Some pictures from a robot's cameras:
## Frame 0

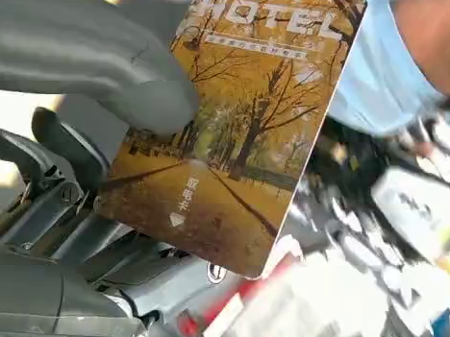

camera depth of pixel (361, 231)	1.90 m
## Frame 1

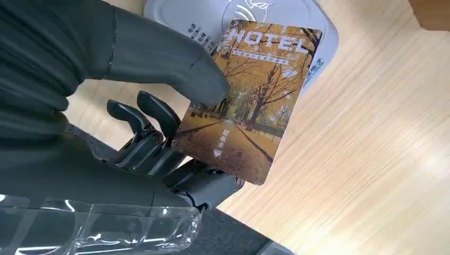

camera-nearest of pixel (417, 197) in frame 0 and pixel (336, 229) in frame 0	Pixel (417, 197) in frame 0
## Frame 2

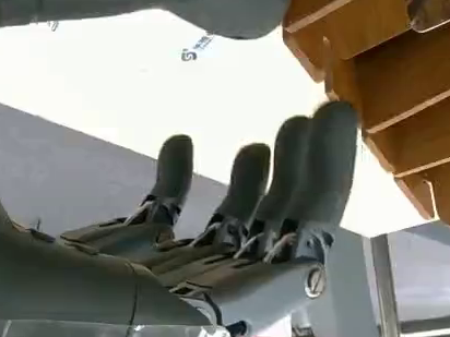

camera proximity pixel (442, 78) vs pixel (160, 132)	Pixel (442, 78)
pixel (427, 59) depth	0.17 m
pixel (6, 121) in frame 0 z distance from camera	0.46 m
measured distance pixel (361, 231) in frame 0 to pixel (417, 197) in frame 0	0.30 m
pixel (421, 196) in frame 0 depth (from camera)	1.70 m
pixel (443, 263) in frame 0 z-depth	1.72 m
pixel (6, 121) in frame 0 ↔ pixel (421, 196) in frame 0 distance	1.61 m
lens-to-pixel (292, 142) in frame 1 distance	0.22 m
